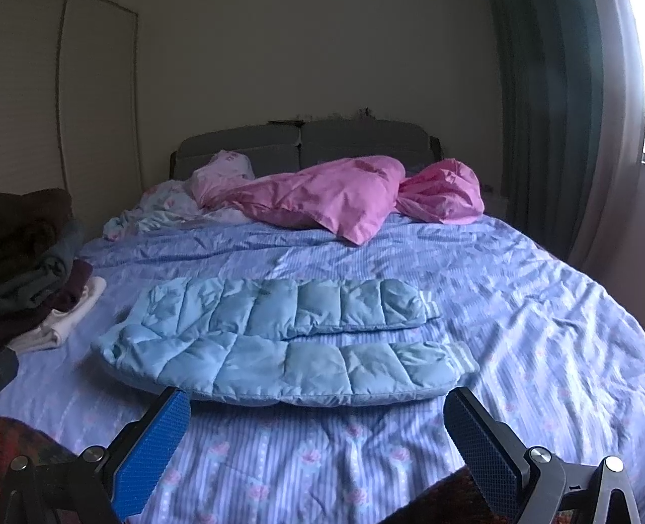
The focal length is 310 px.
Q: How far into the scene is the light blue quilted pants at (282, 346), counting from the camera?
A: 39.0 centimetres
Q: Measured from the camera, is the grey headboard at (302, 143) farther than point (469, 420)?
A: yep
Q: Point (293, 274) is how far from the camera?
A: 63.1 centimetres
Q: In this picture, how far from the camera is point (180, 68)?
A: 192.2 centimetres
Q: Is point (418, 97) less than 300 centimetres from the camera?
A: yep
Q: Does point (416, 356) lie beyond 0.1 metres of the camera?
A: yep
